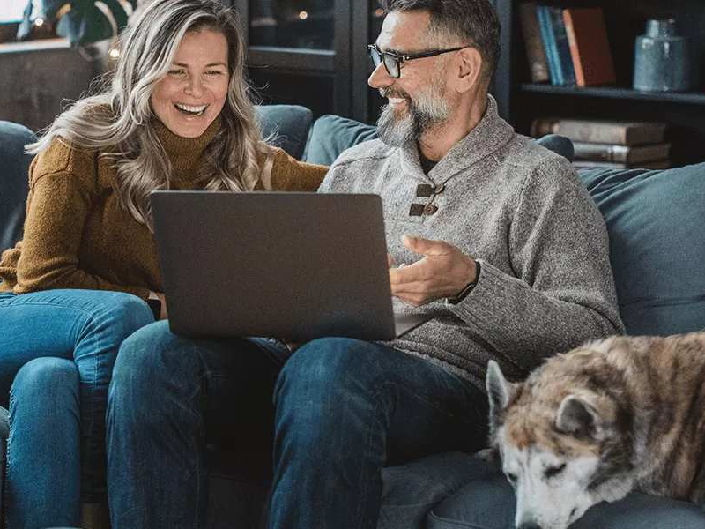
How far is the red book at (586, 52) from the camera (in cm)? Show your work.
Edge pixels: (582, 7), (598, 86)
Real size ≈ 22.8 cm
Apparent size = sqrt((598 - 582)^2 + (86 - 7)^2) = 81 px
Focal length ≈ 1390 px
Depth = focal length * real size / apparent size = 1390 * 22.8 / 81 = 391.3 cm
